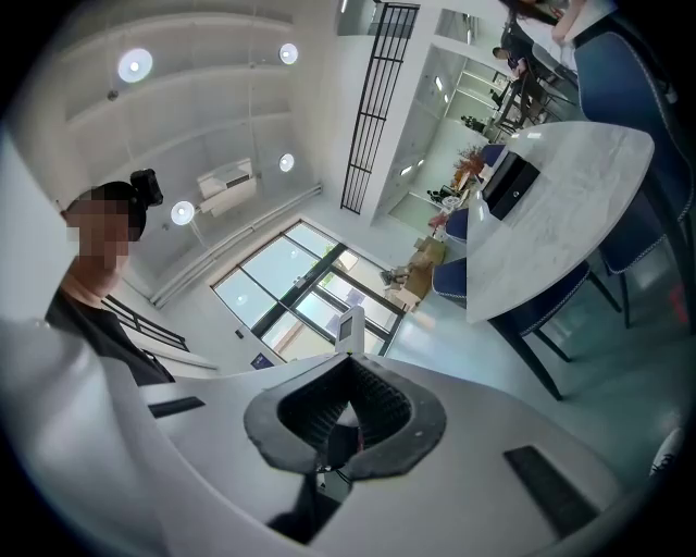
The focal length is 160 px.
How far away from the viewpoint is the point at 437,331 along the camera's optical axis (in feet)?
10.333

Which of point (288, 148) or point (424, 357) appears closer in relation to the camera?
point (424, 357)

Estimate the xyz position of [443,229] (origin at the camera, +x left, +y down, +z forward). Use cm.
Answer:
(-314.3, -145.4, 500.0)

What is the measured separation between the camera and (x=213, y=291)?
3219mm

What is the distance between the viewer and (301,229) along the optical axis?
4.901 meters

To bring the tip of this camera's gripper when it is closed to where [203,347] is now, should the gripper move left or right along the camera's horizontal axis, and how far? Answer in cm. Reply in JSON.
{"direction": "left", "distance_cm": 287.7}

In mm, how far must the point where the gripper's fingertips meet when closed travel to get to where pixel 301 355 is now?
3550

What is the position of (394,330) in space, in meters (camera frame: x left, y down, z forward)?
(-1.061, 1.368, 3.705)

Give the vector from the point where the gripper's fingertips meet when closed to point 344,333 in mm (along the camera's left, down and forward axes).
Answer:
(0, 27, 100)

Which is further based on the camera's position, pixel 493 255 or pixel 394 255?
pixel 394 255

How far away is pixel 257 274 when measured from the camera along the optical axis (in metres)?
3.802

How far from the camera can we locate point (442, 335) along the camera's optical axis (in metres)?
3.043

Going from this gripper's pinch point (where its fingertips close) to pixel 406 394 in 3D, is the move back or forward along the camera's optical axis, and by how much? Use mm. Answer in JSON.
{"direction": "back", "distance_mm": 47}

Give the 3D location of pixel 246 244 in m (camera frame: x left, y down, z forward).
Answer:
(2.713, -0.742, 3.904)

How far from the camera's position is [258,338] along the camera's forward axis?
288.4 centimetres

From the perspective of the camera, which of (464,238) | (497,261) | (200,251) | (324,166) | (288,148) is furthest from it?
(324,166)

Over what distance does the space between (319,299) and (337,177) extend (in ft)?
12.289

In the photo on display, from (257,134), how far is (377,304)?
5.301m

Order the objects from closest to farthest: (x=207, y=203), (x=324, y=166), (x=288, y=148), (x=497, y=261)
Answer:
(x=497, y=261), (x=207, y=203), (x=288, y=148), (x=324, y=166)

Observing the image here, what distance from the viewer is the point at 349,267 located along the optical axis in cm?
439.9

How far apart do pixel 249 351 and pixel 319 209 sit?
14.629 ft

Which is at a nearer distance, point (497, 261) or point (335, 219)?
point (497, 261)

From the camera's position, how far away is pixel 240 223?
3.896m

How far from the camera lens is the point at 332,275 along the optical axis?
418.6 cm

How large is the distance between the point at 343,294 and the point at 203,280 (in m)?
3.440

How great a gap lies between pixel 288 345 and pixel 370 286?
237.3cm

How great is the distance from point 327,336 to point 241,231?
3.368 meters
